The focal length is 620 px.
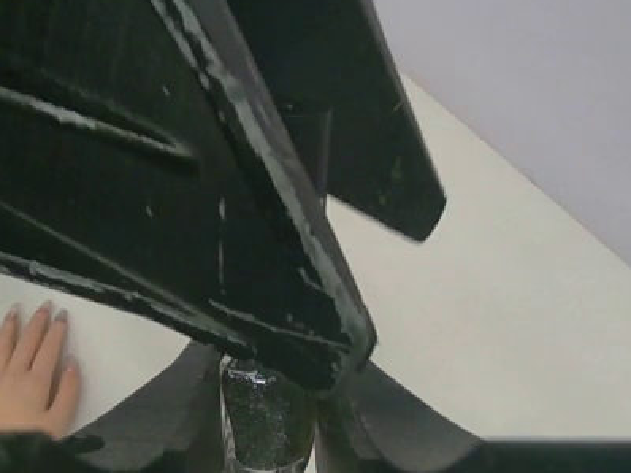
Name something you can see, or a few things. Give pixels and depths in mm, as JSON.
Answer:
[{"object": "small dark glittery bottle", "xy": [267, 443], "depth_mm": 110}]

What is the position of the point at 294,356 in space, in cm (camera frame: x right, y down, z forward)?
(-0.3, 1.7, 8.8)

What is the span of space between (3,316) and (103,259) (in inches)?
22.06

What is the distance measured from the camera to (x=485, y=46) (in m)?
0.780

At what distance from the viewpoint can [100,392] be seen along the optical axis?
542 mm

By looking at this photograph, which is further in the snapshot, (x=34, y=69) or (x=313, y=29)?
(x=313, y=29)

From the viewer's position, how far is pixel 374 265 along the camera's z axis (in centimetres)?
68.1

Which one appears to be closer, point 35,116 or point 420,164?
point 35,116

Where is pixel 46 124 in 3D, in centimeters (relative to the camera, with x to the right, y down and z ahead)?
(-3.7, -1.5, 8.2)

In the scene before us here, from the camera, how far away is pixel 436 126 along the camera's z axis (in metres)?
0.845

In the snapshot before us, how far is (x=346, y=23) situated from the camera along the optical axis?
13.9 centimetres

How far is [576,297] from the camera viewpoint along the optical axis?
698mm

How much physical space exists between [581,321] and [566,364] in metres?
0.062

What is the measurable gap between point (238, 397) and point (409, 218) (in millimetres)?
64

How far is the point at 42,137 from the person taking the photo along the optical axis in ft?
0.272

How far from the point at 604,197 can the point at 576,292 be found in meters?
0.121

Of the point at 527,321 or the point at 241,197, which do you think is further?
the point at 527,321

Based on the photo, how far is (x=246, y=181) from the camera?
80 mm
